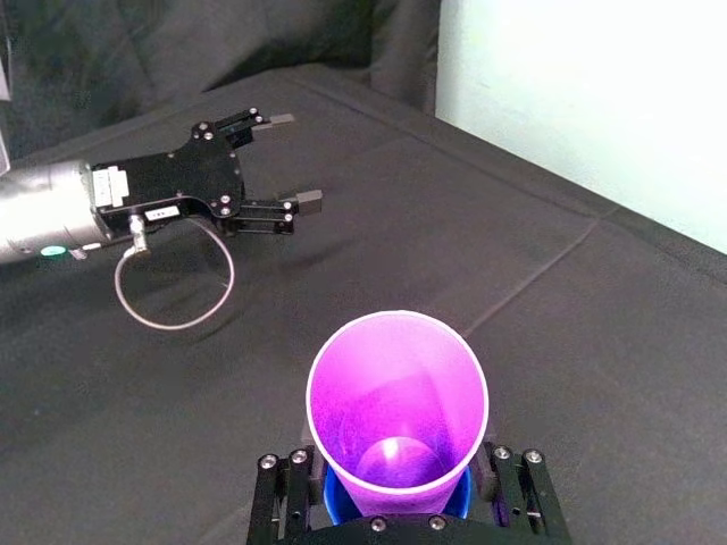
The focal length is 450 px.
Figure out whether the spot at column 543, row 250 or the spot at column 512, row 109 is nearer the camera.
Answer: Pretty sure it's the spot at column 543, row 250.
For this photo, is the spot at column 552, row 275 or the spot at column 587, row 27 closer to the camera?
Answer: Going with the spot at column 552, row 275.
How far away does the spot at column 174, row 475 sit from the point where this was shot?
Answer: Around 29.4 centimetres.
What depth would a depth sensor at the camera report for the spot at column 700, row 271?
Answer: Approximately 38.2 centimetres.
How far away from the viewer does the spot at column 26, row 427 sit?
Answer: About 32.7 centimetres from the camera.
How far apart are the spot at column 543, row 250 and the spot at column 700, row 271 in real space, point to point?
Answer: About 12.9 centimetres, straight-line.
